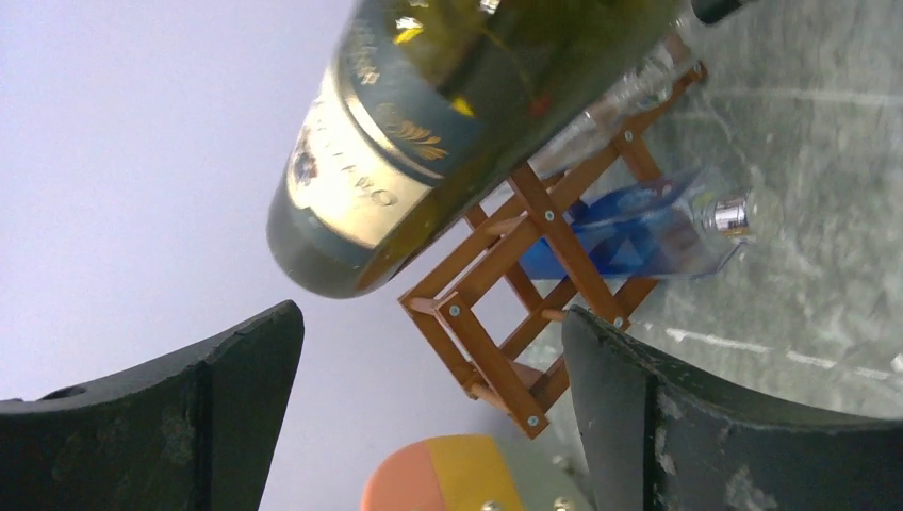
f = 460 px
The blue label at (660,229): which way does the bottle at (425,138) have to move to get there, right or left?
Answer:
right
can you tell me if the blue label at (660,229) is down or up from the bottle at (425,138) in the picture?
Answer:
down
Is the gripper to the left or right of the rack at (532,289) in the image?
Answer:
left
Would you say the blue label at (660,229) is closer to the viewer than the rack at (532,289), or farther from the viewer?
Answer:
closer
Image-space vertical direction of the bottle at (425,138) relative to the rack at (532,289): up or down?
Answer:
up
